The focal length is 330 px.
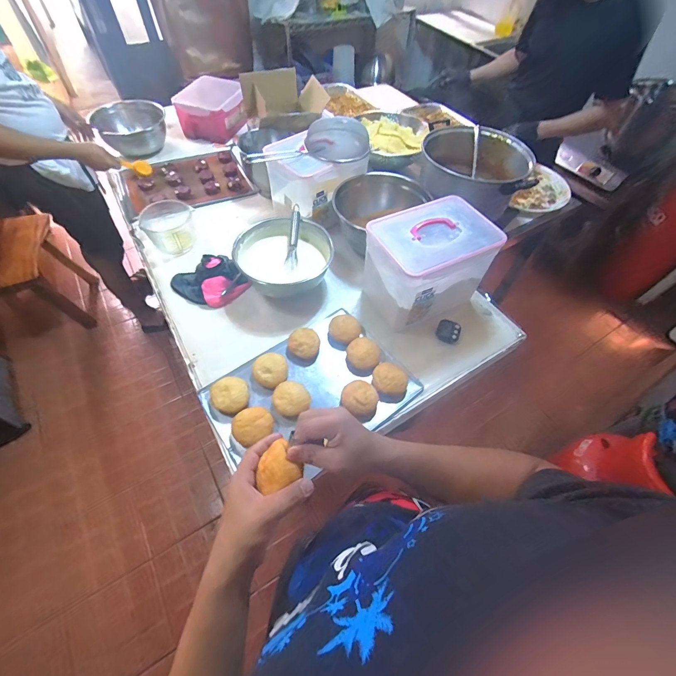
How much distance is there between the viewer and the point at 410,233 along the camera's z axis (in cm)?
78.9

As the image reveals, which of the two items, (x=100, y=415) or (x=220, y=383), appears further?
(x=100, y=415)

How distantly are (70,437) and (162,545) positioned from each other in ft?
2.115

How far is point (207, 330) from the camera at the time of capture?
89.8 centimetres

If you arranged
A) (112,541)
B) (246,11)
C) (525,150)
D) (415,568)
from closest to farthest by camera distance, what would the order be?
(415,568) < (525,150) < (112,541) < (246,11)

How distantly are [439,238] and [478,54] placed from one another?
156.4cm

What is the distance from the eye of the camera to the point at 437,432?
1706 millimetres

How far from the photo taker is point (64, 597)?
3.796 feet

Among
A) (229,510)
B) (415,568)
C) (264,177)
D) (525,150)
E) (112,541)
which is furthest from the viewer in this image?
(112,541)

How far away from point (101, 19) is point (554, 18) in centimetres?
172.0

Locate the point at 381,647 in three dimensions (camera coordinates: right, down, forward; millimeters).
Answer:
(29, 204, 216)

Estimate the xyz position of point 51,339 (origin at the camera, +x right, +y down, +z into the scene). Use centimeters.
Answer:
(-144.0, 0.9, 164.9)

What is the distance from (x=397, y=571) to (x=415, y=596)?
0.029 metres

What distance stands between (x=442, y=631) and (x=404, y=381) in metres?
0.579

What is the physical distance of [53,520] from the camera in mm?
1284

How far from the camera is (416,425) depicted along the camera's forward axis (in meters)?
1.716

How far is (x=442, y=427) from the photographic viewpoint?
169.5cm

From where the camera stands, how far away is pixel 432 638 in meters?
0.215

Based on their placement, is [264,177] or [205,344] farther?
[264,177]

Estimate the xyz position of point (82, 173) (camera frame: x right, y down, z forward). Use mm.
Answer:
(-894, -574, 1149)

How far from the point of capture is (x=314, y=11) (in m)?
1.516

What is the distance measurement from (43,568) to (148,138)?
1.619 m

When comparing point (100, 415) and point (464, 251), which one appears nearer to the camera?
point (464, 251)
